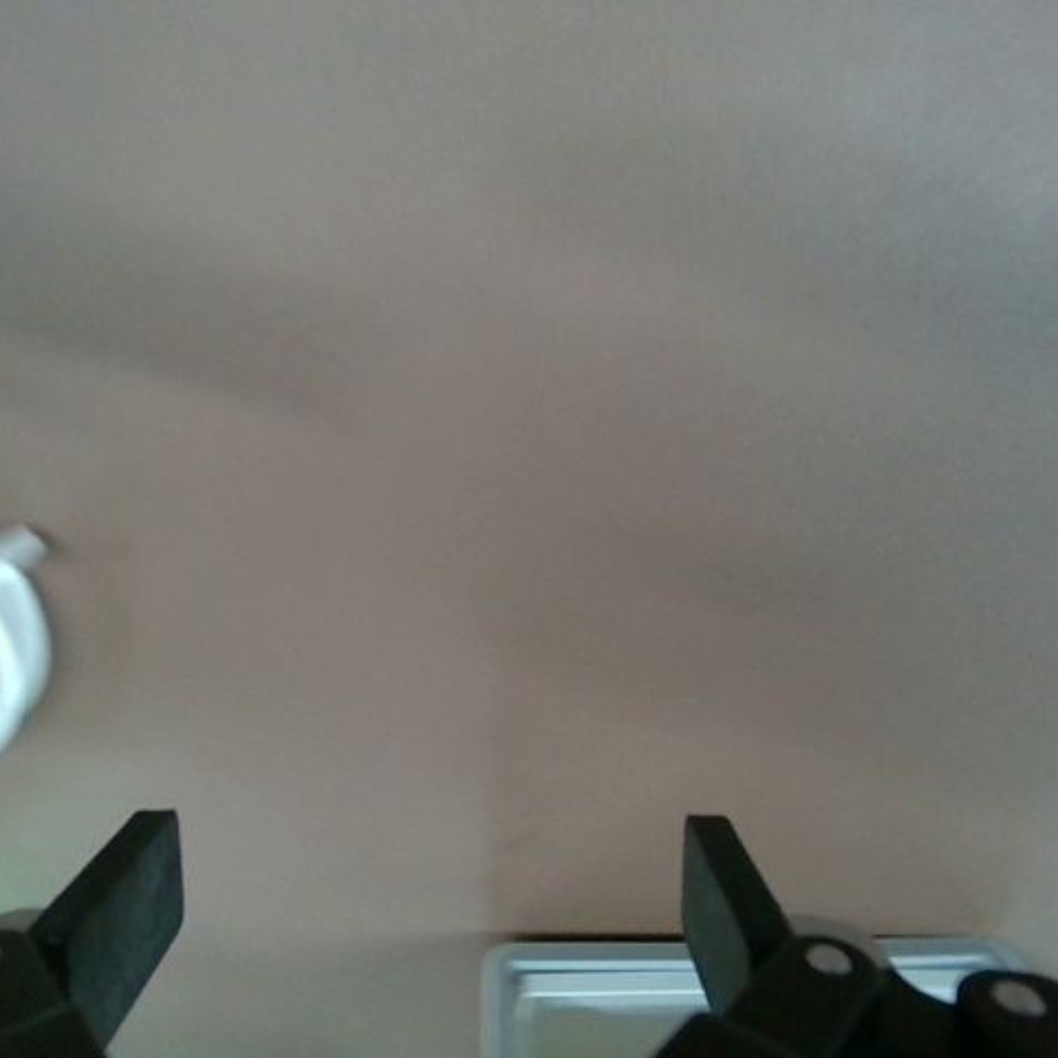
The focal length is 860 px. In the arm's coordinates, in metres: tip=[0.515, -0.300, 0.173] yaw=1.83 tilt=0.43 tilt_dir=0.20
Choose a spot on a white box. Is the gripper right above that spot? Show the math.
White box: pixel (657, 995)
Where the gripper would land: (466, 462)
Error right in the picture ≈ 0.094 m
Error up in the picture ≈ -0.306 m
Picture right, in the arm's axes = (cos(yaw), sin(yaw)) = (cos(1.83), sin(1.83)) = (-0.256, 0.967)
Picture up, in the arm's axes = (-sin(yaw), cos(yaw)) = (-0.967, -0.256)
Move = error right · picture right + error up · picture up = 0.094 · (-0.256, 0.967) + (-0.306) · (-0.967, -0.256) = (0.272, 0.169) m
Target = tip + move = (0.515, -0.300) + (0.272, 0.169) = (0.787, -0.131) m
Distance to move = √(0.272² + 0.169²) = 0.320 m
Lined up (within 0.02 m)? 0.320 ≥ 0.02, so no
